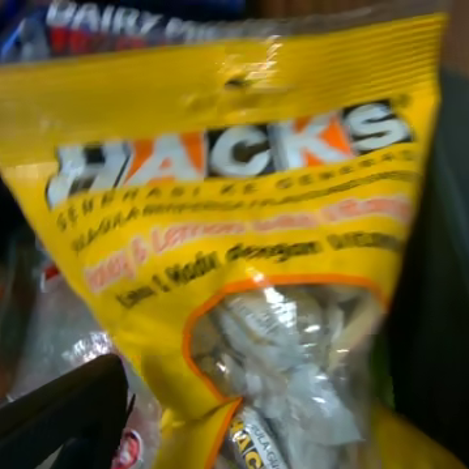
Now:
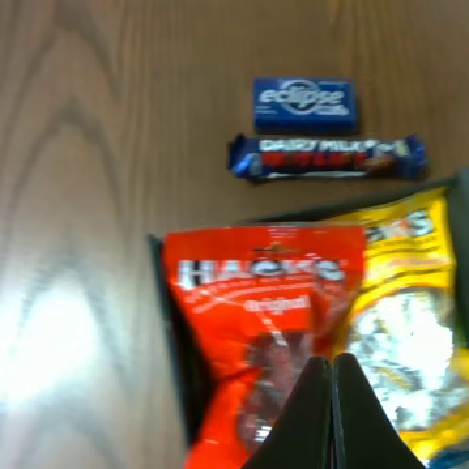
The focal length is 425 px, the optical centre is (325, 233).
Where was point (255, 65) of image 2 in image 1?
out of view
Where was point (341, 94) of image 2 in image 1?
out of view
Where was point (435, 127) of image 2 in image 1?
hidden
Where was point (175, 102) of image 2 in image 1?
out of view
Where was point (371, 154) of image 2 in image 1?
hidden
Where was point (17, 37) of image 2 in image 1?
out of view
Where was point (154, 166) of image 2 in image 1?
out of view
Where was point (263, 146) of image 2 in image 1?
[48, 12]
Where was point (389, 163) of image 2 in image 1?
hidden
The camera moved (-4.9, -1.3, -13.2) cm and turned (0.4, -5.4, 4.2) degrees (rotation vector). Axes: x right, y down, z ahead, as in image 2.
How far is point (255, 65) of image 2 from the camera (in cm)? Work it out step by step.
In image 1: out of view, so can't triangulate
Estimated depth ≈ 35.2 cm
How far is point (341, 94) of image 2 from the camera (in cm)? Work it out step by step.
In image 1: out of view, so can't triangulate
Estimated depth ≈ 32.7 cm
